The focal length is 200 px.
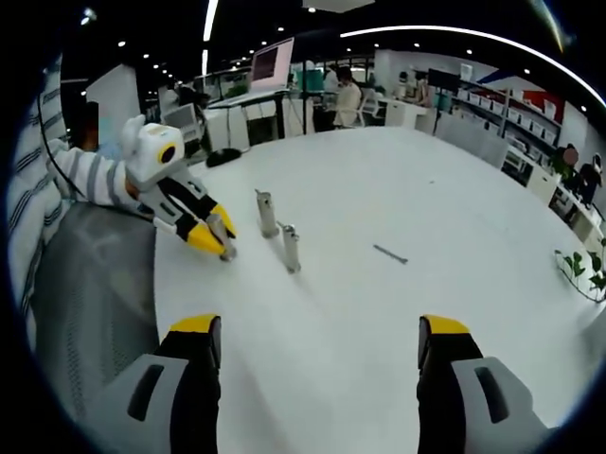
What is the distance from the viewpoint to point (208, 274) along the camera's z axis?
8.96 inches

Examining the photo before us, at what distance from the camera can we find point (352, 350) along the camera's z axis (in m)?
0.16

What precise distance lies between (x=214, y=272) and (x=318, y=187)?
0.25 meters

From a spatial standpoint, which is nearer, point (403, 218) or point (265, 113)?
point (403, 218)

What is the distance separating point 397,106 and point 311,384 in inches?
141.93

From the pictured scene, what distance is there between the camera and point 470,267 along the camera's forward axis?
0.742ft

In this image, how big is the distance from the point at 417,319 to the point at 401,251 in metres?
0.10

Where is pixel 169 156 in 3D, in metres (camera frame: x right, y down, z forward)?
(-0.163, -0.083, 0.171)

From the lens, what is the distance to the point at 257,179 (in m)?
0.42

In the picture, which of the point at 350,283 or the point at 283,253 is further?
the point at 283,253

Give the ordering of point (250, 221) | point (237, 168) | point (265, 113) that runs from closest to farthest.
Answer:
point (250, 221) < point (237, 168) < point (265, 113)

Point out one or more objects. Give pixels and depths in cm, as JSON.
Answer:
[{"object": "loose cotter pin", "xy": [390, 254], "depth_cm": 25.2}]

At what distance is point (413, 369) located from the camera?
0.14 m

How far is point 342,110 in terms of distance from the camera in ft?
6.65

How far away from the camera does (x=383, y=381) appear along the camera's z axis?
0.14 metres

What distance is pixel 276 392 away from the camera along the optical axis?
130 millimetres

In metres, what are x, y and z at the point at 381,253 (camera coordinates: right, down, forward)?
(0.089, 0.032, 0.254)

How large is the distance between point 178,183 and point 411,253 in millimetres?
327
